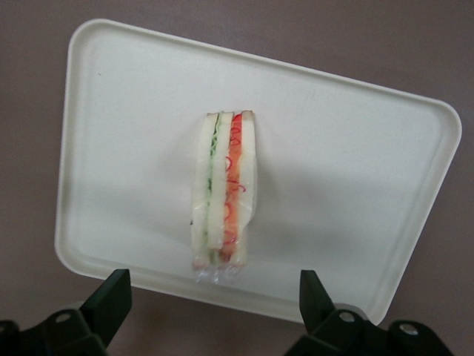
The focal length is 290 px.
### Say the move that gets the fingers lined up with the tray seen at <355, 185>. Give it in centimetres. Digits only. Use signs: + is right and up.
(13.4, 2.6)

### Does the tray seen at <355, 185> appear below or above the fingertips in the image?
above

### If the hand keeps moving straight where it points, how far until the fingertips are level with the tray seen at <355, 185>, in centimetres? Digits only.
13.8

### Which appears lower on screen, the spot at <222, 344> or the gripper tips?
the spot at <222, 344>

